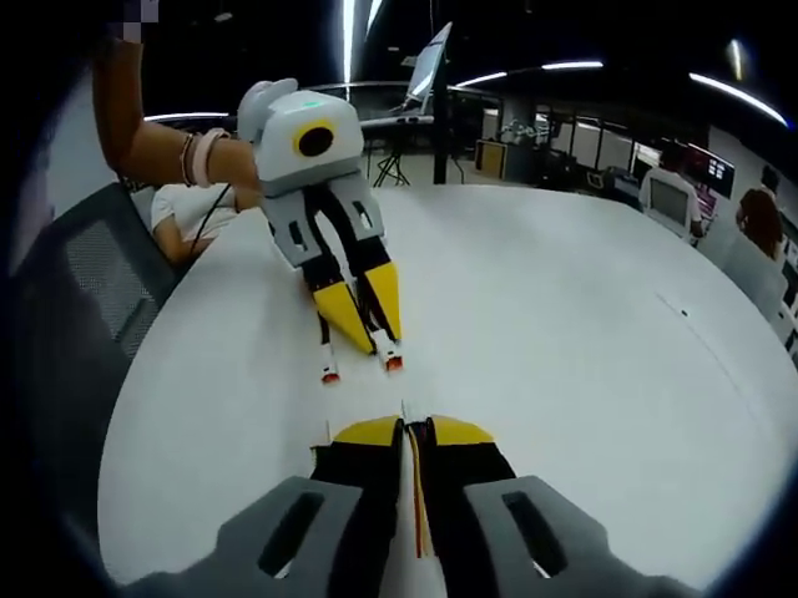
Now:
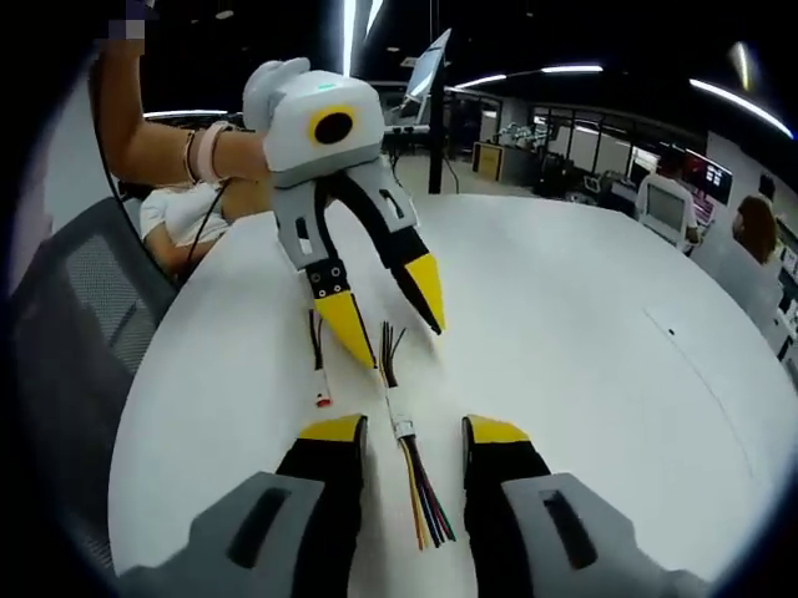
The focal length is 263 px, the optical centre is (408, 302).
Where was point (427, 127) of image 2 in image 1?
[431, 118]
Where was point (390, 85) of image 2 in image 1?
[392, 84]
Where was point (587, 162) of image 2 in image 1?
[590, 159]
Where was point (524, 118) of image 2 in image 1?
[526, 116]
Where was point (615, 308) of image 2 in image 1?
[623, 291]
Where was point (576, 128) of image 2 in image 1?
[578, 125]
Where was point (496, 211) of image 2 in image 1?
[501, 201]
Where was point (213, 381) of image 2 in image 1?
[213, 363]
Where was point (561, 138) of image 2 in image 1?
[563, 135]
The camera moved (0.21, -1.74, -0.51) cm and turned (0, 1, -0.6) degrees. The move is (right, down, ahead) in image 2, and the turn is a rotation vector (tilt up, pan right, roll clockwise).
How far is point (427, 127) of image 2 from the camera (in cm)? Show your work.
Match in image 1: (431, 118)
Lens distortion: too large to triangulate
Depth by eye ≈ 44.0 cm
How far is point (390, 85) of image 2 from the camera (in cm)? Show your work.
Match in image 1: (392, 84)
Lens distortion: too large to triangulate
Depth by eye ≈ 375.2 cm
